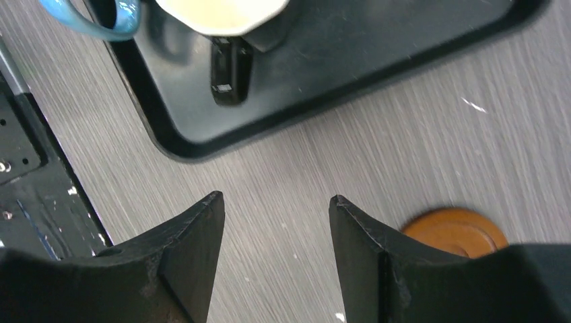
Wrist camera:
**Question:** If the gripper were to line up with the blue cup seen at column 82, row 23, would it shift left or right?
**Answer:** Going by the photo, left.

**Question:** Compute the distance from the fingertips to the wooden coaster seen at column 454, row 230. Roughly is fine.
**Answer:** About 205mm straight-line.

**Question:** What's the approach distance from the fingertips to the blue cup seen at column 82, row 23? Roughly is fine.
**Answer:** 102mm along the approach axis.

